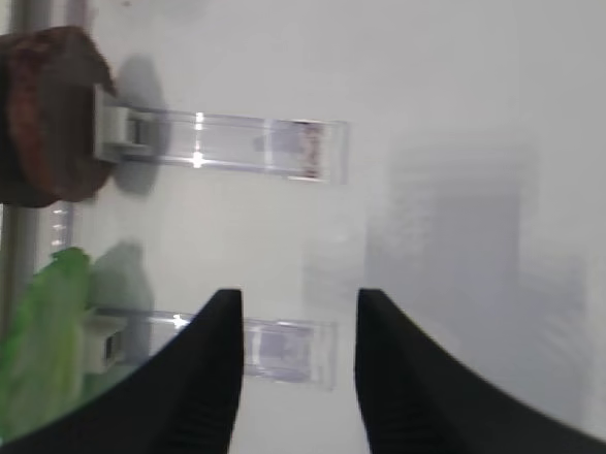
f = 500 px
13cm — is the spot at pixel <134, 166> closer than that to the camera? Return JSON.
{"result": false}

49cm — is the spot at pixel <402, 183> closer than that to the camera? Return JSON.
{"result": true}

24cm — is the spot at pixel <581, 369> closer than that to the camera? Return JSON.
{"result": false}

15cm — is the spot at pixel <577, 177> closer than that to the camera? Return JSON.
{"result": false}

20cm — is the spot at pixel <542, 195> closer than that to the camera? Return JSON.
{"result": false}

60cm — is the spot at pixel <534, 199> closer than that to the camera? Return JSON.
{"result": true}

